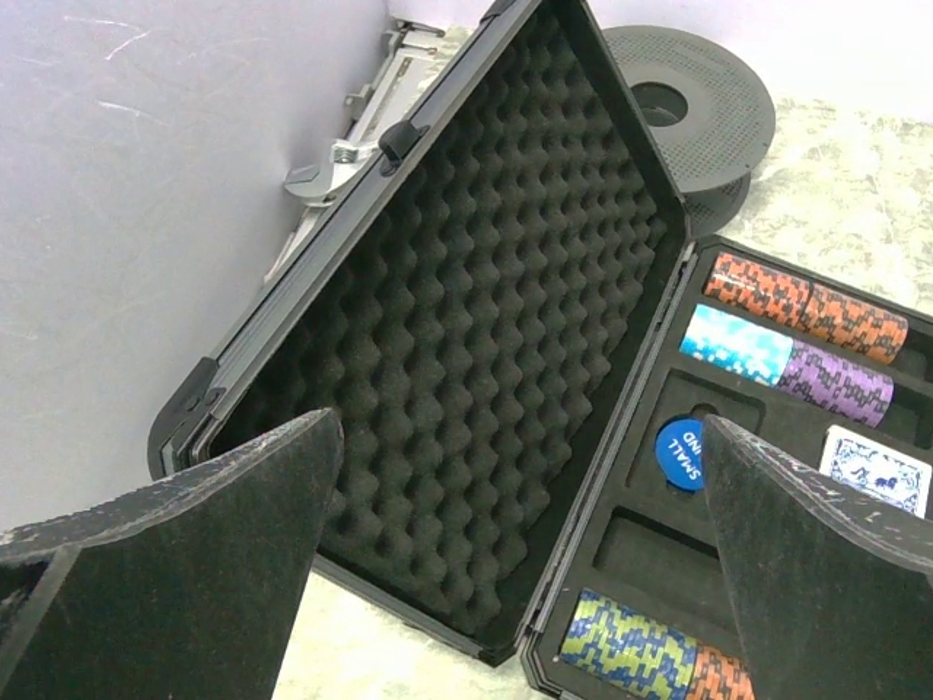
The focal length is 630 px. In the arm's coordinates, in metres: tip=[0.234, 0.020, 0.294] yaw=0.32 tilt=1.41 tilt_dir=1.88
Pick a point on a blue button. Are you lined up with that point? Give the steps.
Blue button: at (680, 433)
Where the gripper would land if lowered vertically: (503, 592)
Offset right in the picture ≈ 0.113 m
Offset up in the picture ≈ 0.105 m
Picture right, in the arm's axes = (cos(yaw), sin(yaw)) = (cos(0.32), sin(0.32)) = (0.949, 0.315)
Picture up, in the arm's axes = (-sin(yaw), cos(yaw)) = (-0.315, 0.949)
Move = offset right × picture right + offset up × picture up = 0.113 × (0.949, 0.315) + 0.105 × (-0.315, 0.949) = (0.074, 0.135) m
Goal = tip + move = (0.234, 0.020) + (0.074, 0.135) = (0.308, 0.155) m
Distance to move = √(0.074² + 0.135²) = 0.154 m
Lined up (within 0.02 m)? 0.154 ≥ 0.02, so no
